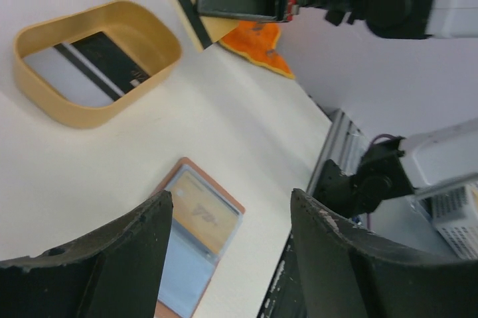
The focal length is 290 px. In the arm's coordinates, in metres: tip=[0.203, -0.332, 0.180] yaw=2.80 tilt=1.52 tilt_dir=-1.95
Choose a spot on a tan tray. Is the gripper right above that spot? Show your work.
Tan tray: pixel (121, 18)
Going straight down, the gripper lands at: (131, 269)
Offset right in the picture ≈ -0.086 m
Offset up in the picture ≈ 0.290 m
Picture right, in the arm's axes = (cos(yaw), sin(yaw)) = (cos(2.80), sin(2.80)) = (-0.942, 0.335)
Picture up, in the arm's axes = (-sin(yaw), cos(yaw)) = (-0.335, -0.942)
Move = offset right × picture right + offset up × picture up = -0.086 × (-0.942, 0.335) + 0.290 × (-0.335, -0.942) = (-0.016, -0.302) m
Goal = tip + move = (0.203, -0.332) + (-0.016, -0.302) = (0.187, -0.634) m
Distance to move = √((-0.016)² + (-0.302)²) = 0.302 m
Lined up (within 0.02 m)? 0.302 ≥ 0.02, so no
